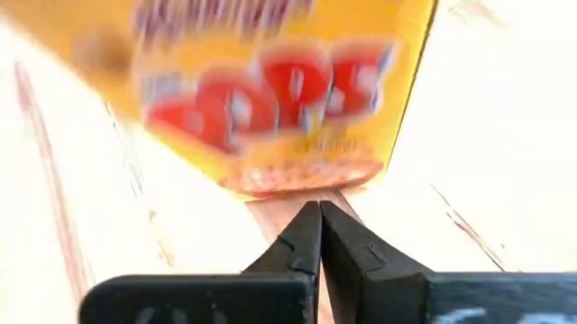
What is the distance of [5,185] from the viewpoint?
0.591ft

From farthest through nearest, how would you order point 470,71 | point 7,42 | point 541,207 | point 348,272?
point 7,42
point 470,71
point 541,207
point 348,272

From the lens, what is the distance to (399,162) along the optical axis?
142 mm

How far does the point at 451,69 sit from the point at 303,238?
129 mm

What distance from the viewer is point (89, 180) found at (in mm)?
171

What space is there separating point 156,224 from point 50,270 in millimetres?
65

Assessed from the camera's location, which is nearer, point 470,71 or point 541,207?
point 541,207

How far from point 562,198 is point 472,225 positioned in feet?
0.127

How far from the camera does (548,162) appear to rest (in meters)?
0.130

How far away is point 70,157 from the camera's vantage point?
178 mm

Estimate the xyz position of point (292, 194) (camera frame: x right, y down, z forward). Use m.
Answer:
(0.000, 0.016, 0.146)

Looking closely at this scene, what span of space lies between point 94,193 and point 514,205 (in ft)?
0.707

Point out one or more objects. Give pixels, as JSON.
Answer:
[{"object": "yellow box", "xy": [279, 90]}]

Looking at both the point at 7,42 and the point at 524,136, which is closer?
the point at 524,136

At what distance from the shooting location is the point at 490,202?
0.426 ft

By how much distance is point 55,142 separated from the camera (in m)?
0.183

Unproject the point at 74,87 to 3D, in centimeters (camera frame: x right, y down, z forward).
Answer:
(-14.6, -5.0, 19.4)

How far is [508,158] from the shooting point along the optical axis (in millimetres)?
133
